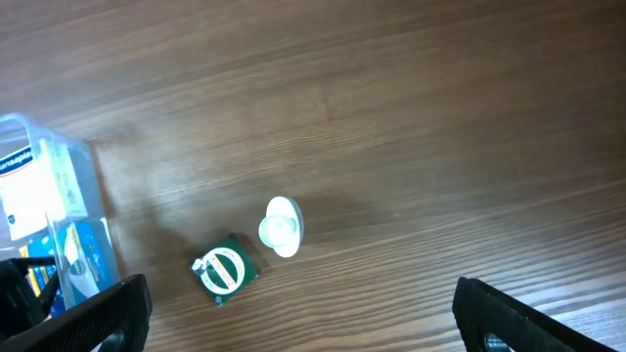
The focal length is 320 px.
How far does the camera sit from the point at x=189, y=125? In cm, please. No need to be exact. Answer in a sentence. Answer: From where the picture was taken, the point at x=189, y=125 is about 43cm away.
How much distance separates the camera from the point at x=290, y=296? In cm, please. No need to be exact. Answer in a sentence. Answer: The estimated depth of the point at x=290, y=296 from the camera is 41cm.
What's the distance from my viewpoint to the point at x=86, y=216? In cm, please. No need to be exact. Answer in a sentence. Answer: Seen from the camera, the point at x=86, y=216 lies at a depth of 40cm.
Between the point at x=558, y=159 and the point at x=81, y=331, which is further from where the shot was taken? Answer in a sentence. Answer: Between the point at x=81, y=331 and the point at x=558, y=159, the object deeper in the scene is the point at x=558, y=159.
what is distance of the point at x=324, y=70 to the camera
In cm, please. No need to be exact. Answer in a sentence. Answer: By my estimate, the point at x=324, y=70 is 43cm from the camera.
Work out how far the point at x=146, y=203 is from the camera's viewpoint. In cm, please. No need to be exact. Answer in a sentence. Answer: The point at x=146, y=203 has a depth from the camera of 42cm.
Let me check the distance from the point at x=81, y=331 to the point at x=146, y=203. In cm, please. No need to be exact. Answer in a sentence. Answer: A string stretched from the point at x=81, y=331 to the point at x=146, y=203 would measure 40cm.
